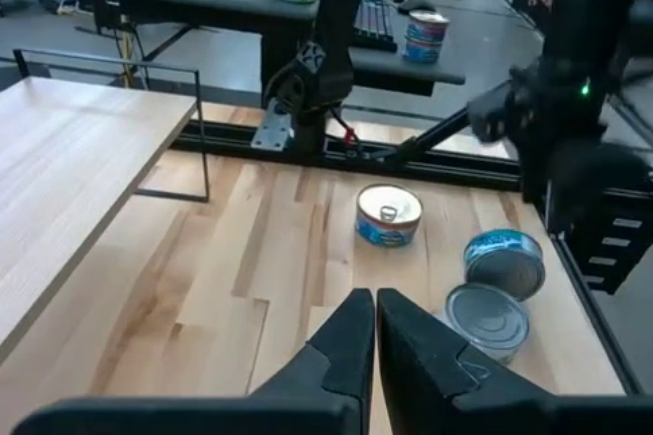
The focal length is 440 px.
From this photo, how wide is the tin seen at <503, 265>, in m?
About 0.084 metres

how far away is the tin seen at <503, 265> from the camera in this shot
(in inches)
About 18.4 inches

